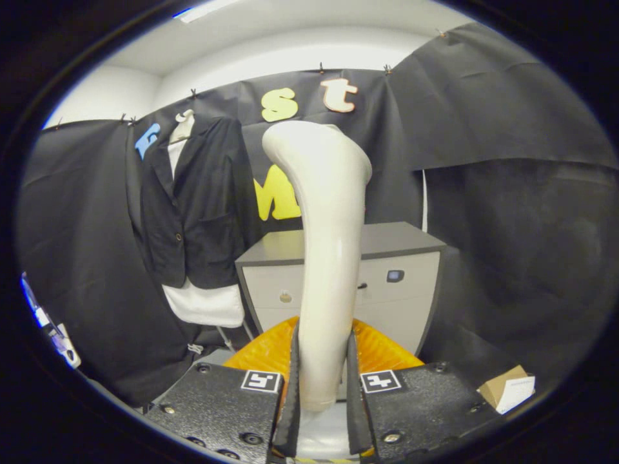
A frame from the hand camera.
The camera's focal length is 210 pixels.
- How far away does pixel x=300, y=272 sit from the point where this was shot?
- Its depth is about 0.497 m.
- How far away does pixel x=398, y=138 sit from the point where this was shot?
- Its depth is about 0.888 m.
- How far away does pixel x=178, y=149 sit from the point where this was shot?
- Its depth is about 0.535 m.
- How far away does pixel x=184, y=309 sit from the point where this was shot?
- Its depth is about 0.593 m.
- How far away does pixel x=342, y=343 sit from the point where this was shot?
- Its depth is about 0.098 m.
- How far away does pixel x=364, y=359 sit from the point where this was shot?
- Its depth is about 0.081 m.
